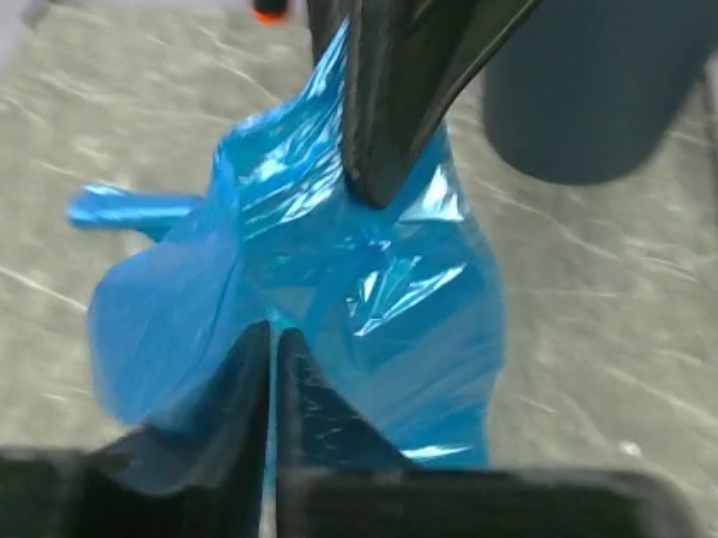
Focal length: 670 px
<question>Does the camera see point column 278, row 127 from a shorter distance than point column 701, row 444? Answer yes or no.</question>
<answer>Yes.</answer>
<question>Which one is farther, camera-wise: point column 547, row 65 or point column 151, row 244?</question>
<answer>Point column 151, row 244.</answer>
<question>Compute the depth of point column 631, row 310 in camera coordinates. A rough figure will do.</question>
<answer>0.51 m.</answer>
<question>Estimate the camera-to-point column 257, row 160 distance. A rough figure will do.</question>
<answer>0.14 m.</answer>
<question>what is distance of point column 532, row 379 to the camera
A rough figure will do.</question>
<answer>0.49 m.</answer>
